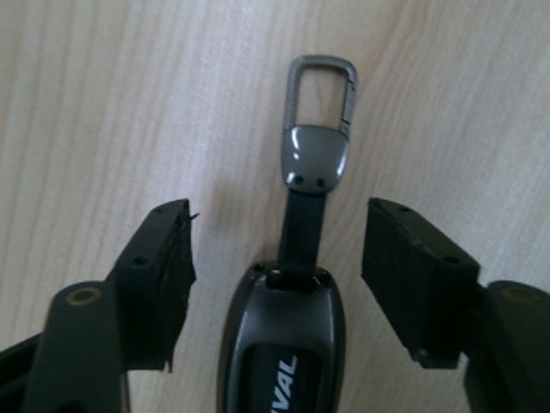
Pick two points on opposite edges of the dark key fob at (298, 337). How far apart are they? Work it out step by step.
Real span ~ 3.8 cm
Endpoints: (224, 337), (344, 337)
Span in pixels = 344 - 224 = 120 px
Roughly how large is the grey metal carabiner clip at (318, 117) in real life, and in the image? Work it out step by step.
Real span ~ 4.2 cm
Endpoints: (310, 191), (325, 56)
Span in pixels = sqrt((325 - 310)**2 + (191 - 56)**2) = 136 px
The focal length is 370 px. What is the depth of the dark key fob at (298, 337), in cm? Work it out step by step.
Distance from the camera = focal length * real span / span in pixels = 370 * 3.8 / 120 = 11.7 cm
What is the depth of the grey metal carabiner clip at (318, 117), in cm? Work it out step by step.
Distance from the camera = focal length * real span / span in pixels = 370 * 4.2 / 136 = 11.4 cm
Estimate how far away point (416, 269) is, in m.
0.075
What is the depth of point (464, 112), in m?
0.118
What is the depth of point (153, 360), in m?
0.074
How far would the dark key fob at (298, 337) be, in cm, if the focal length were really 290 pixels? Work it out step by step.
Distance from the camera = focal length * real span / span in pixels = 290 * 3.8 / 120 = 9.2 cm
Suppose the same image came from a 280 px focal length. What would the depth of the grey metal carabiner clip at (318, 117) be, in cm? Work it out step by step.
Distance from the camera = focal length * real span / span in pixels = 280 * 4.2 / 136 = 8.6 cm
